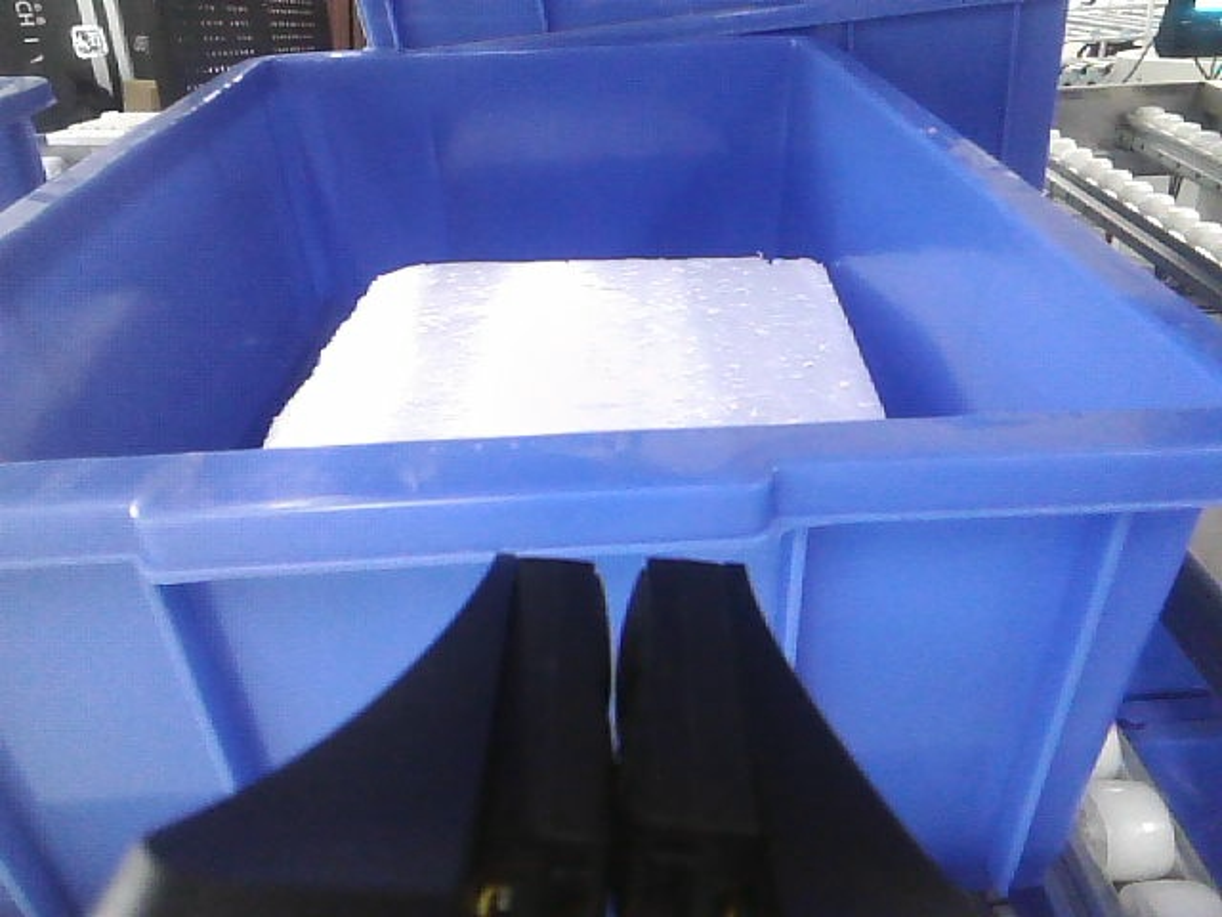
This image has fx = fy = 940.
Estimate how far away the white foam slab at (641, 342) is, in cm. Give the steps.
Actual span ≈ 24.1 cm
Endpoints: (321, 357), (851, 333)
Span in the image = √((851 − 321)² + (357 − 333)²) = 531 px
Depth = focal length × actual span ÷ span in the image = 940 × 24.1 ÷ 531 = 42.7 cm
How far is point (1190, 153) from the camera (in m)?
0.982
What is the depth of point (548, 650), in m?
0.100
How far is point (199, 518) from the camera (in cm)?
17.5
